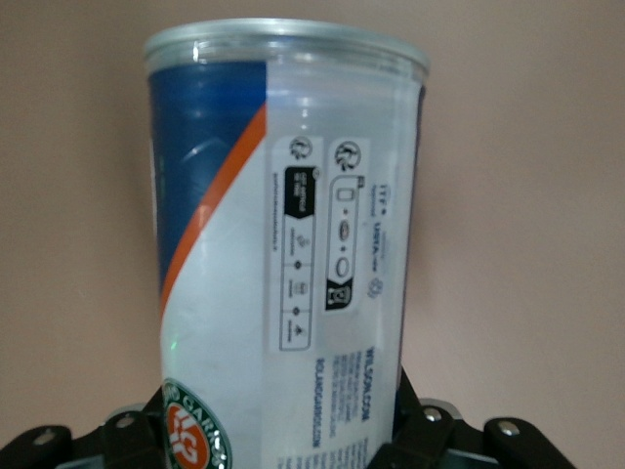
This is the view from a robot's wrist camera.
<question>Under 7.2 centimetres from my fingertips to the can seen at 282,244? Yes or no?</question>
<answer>no</answer>
